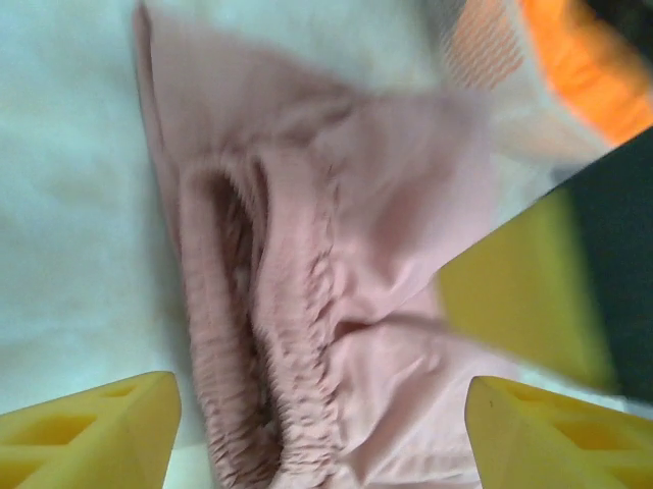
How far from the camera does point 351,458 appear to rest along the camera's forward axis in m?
0.19

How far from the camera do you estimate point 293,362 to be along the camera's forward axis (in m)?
0.18

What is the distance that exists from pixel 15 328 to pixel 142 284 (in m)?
0.05

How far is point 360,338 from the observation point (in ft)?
0.69

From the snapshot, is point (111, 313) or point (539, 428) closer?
point (539, 428)

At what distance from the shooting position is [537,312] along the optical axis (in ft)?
0.24

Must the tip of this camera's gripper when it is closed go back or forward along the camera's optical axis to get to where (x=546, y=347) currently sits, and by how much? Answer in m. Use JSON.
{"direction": "back", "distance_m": 0.021}

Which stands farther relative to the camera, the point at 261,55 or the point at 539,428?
the point at 261,55

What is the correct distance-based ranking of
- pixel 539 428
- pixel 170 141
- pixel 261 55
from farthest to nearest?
1. pixel 261 55
2. pixel 170 141
3. pixel 539 428

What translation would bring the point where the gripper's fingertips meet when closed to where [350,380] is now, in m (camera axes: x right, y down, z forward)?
(0.014, 0.031, 0.103)

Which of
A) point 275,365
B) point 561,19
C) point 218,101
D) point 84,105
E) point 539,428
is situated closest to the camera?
point 539,428

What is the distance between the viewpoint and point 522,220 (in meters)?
0.07

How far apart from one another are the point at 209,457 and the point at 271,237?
10.7 cm

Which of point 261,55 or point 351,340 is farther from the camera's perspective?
point 261,55

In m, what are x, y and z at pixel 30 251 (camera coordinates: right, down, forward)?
(-0.120, 0.001, 0.165)

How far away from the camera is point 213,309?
18.3cm

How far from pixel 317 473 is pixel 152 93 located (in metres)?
0.21

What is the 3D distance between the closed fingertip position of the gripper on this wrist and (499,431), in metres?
0.04

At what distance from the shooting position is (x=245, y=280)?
0.20m

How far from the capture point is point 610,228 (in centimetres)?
6.6

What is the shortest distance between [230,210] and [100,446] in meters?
0.15

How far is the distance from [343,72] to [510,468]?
0.34 meters

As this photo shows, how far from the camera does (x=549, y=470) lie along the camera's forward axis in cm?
6.2

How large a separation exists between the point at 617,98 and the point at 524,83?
0.982 feet

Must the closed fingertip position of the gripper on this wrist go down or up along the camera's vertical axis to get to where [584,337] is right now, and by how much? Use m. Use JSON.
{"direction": "up", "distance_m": 0.019}

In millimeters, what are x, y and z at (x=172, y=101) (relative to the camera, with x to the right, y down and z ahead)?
(-85, -85, 231)

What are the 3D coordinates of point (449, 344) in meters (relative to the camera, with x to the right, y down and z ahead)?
(0.080, 0.060, 0.247)
